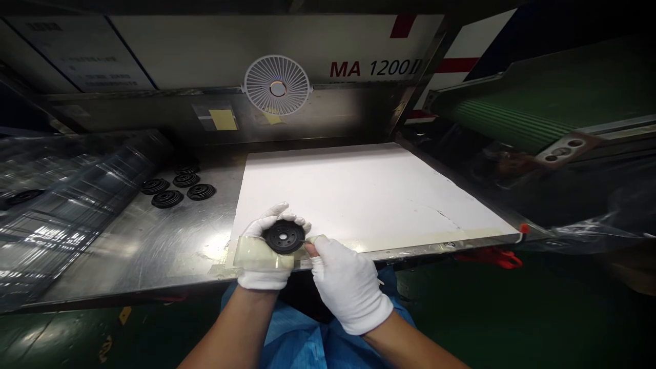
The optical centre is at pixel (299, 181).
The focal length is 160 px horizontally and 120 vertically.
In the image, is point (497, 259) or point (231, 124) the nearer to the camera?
point (497, 259)

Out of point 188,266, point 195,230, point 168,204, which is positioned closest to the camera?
point 188,266

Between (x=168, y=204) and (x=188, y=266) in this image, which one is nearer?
(x=188, y=266)

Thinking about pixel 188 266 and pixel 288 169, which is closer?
pixel 188 266

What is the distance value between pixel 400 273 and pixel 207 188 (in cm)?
110.3

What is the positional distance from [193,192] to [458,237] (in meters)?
0.592

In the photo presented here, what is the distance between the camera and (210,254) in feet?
0.957

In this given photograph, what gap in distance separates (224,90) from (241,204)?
46.1cm

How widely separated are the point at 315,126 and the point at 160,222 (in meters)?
0.603

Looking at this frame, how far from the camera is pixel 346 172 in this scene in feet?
1.560

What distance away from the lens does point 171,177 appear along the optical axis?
45.8 centimetres

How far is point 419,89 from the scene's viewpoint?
20.10 inches

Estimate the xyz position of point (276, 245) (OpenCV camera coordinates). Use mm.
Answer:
(-35, 127, 242)

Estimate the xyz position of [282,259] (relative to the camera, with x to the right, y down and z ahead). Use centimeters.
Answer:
(-2.4, 14.0, 21.9)

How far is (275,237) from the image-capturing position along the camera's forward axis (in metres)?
0.252

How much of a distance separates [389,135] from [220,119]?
65.2 cm

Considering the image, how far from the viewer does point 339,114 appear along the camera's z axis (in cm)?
60.6

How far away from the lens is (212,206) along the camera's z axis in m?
0.384

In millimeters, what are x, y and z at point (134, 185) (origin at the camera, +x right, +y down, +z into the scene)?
(-425, 13, 410)

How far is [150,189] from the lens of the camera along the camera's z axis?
419mm

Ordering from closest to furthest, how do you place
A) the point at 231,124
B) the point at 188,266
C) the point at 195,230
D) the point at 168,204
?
the point at 188,266
the point at 195,230
the point at 168,204
the point at 231,124

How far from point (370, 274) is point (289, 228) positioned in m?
0.135

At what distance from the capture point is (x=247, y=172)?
0.484 m
